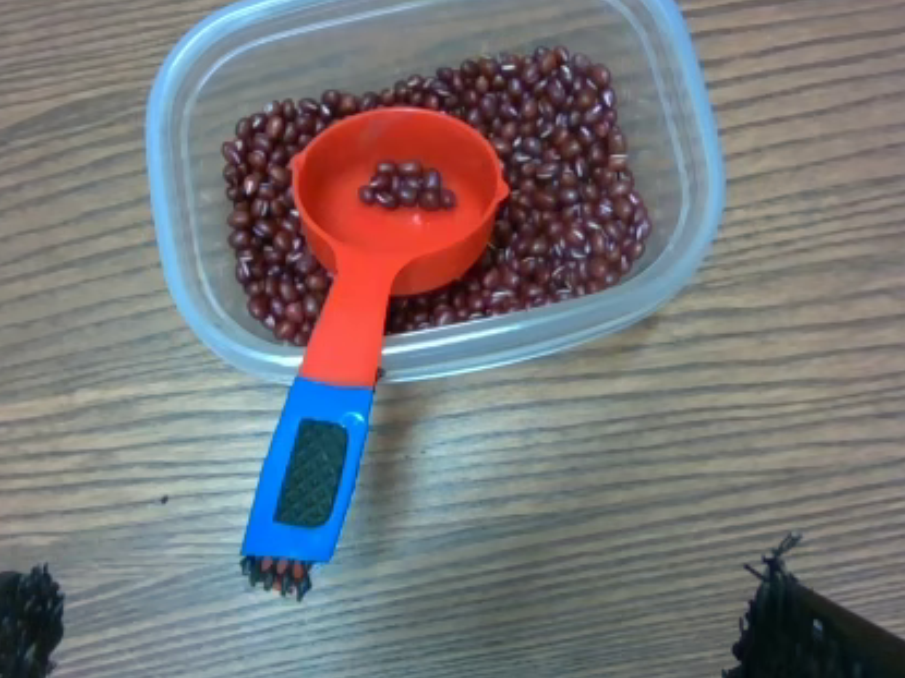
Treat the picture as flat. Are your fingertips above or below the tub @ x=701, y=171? Below
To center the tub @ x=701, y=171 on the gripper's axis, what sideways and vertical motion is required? Right by 8.0cm, up by 3.6cm
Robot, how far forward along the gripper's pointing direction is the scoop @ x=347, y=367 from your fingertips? 9.2cm
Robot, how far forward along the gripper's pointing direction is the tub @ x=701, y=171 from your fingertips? 12.6cm
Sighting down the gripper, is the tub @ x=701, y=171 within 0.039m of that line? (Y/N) N
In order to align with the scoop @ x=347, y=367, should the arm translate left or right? Left
